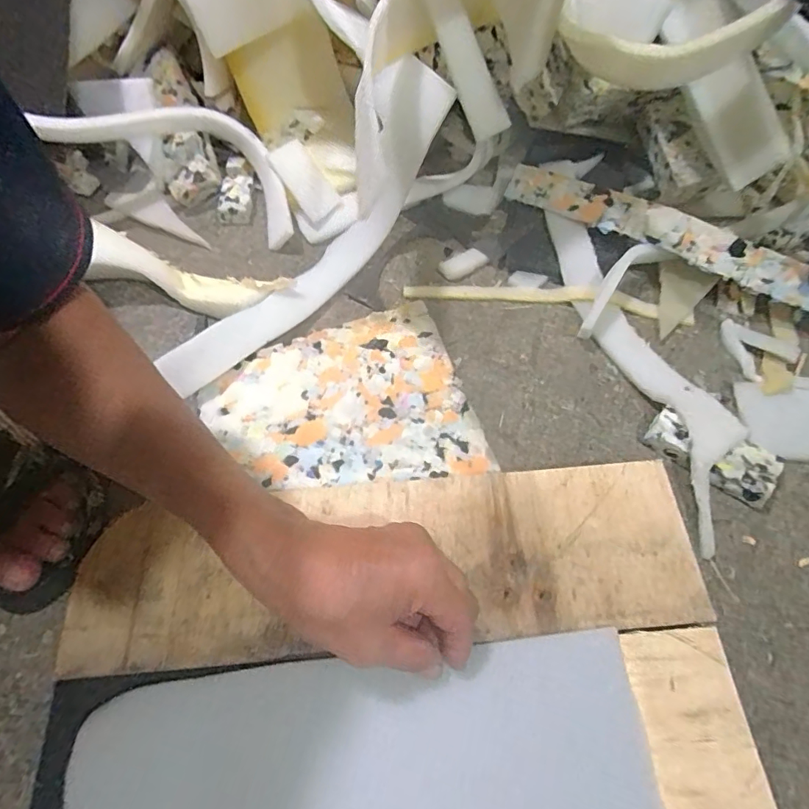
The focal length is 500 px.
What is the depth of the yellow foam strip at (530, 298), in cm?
50.8
